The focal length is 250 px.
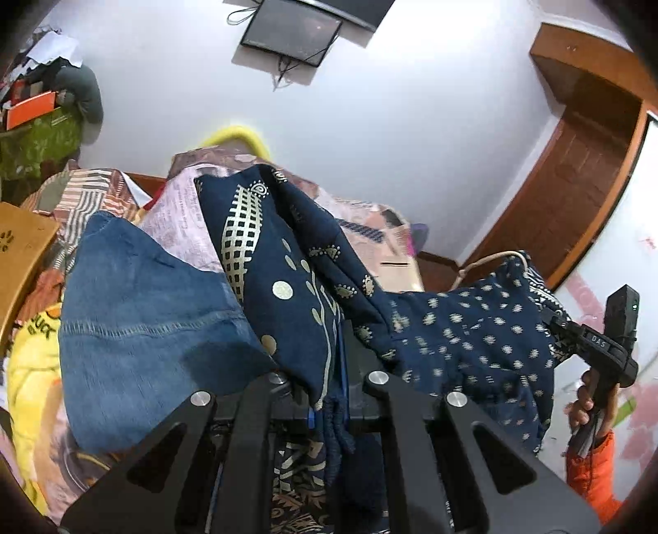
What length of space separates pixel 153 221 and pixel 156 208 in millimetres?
39

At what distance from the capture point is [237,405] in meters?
0.07

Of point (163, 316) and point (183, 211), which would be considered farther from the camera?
point (183, 211)

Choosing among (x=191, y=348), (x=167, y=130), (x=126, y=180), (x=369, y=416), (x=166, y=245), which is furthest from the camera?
(x=167, y=130)

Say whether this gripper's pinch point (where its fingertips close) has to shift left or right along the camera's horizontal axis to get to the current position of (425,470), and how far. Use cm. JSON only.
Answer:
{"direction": "right", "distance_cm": 2.2}

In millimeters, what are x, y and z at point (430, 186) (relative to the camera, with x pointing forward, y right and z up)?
(1632, 715, 559)

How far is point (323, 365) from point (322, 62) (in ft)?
4.41

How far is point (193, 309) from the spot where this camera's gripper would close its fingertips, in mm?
205

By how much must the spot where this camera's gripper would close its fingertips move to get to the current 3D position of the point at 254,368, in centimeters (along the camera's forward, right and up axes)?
(10.9, -7.9, -7.4)

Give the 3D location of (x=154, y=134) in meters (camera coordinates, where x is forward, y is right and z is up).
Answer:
(0.956, -0.926, 0.690)

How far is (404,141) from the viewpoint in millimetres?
1354

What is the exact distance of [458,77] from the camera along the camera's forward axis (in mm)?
1065

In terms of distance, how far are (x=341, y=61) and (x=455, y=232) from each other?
167.9 cm

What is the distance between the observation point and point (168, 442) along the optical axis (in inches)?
1.78

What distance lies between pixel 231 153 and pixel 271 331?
610 mm

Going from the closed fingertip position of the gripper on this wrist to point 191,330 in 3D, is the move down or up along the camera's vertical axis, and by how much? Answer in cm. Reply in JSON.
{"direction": "down", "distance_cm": 3.7}

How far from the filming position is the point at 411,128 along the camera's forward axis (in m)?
1.30

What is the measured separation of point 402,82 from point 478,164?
2.978ft

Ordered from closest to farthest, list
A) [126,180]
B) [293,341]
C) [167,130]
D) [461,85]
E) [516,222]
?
1. [293,341]
2. [126,180]
3. [167,130]
4. [461,85]
5. [516,222]

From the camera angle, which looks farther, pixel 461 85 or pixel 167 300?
pixel 461 85

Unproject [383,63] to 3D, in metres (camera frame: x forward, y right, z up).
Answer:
(0.987, 0.277, 1.059)

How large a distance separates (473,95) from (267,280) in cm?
181.2

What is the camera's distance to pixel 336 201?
72.0 centimetres

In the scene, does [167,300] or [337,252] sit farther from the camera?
[167,300]

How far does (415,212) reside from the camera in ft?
5.84

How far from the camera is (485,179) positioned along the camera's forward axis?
1675mm

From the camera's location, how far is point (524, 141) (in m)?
1.46
